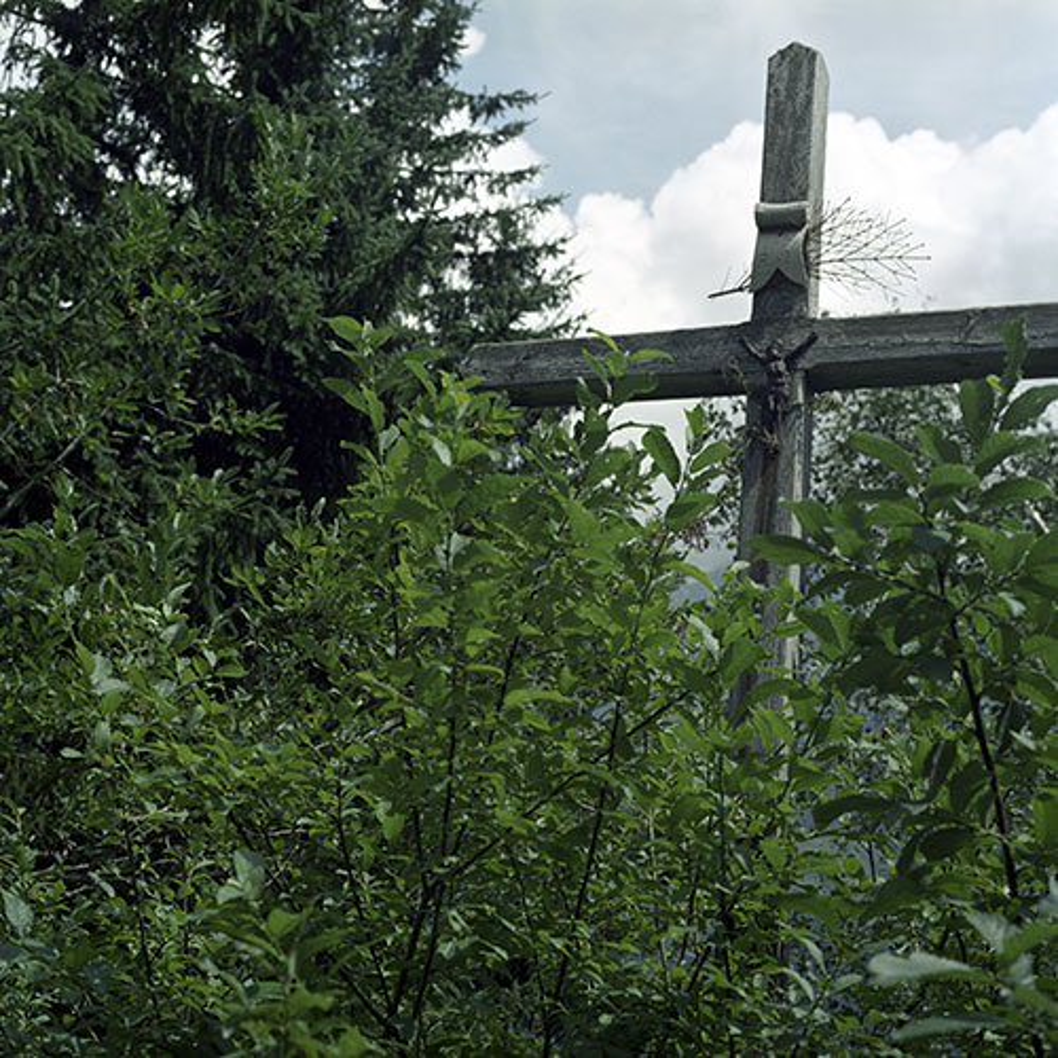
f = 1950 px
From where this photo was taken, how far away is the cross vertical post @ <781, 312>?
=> 4.763 m.
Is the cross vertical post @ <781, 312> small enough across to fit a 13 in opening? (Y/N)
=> Y.
